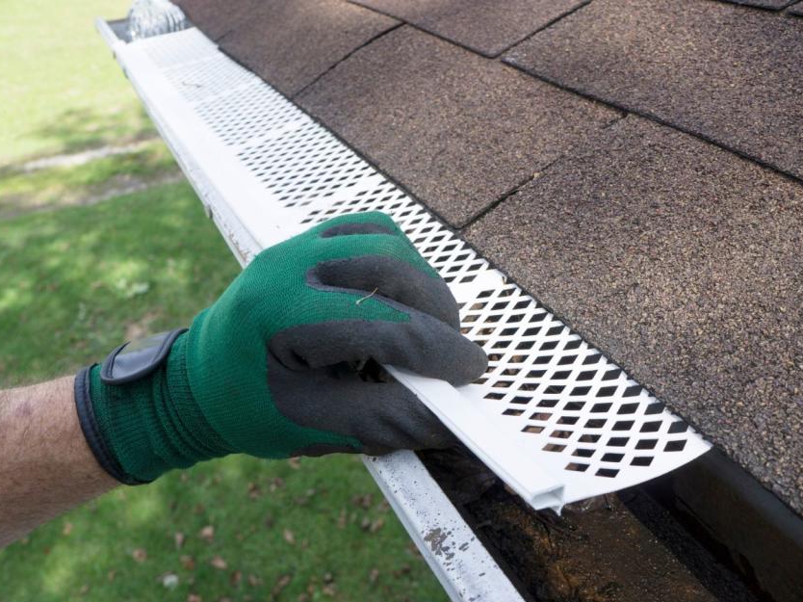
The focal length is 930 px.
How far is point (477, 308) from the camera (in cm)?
48.4
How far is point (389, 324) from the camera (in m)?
0.42
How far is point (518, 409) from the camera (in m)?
0.43
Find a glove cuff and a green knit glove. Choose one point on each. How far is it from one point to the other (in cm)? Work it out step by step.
Glove cuff: pixel (146, 421), depth ~ 47.6 cm
Green knit glove: pixel (286, 360), depth ~ 43.8 cm
Offset across the image ~ 8.6 cm
Depth offset = 47.6 - 43.8 = 3.8 cm
Straight-line distance = sqrt(offset across the image**2 + depth offset**2) = sqrt(8.6**2 + 3.8**2) = 9.4 cm
